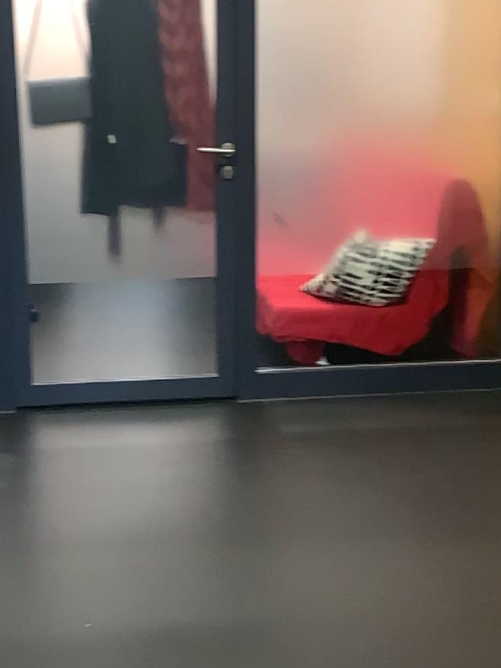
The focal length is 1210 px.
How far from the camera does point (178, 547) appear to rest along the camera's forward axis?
3585 millimetres

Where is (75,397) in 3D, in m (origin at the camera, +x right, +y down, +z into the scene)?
(-0.70, 0.26, 4.84)

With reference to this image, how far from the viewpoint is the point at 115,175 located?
15.5ft

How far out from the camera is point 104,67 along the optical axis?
4604 mm

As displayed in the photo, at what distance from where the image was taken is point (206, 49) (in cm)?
465

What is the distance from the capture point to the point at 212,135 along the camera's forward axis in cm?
473

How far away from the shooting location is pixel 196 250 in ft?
15.9

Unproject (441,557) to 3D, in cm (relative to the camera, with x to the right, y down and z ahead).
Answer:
(54, 64, 353)

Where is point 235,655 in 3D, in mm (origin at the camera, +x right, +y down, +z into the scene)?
(-37, 782, 2987)

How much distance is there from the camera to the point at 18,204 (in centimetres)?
466

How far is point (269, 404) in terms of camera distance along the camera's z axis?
16.0 feet

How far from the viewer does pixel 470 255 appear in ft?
16.5
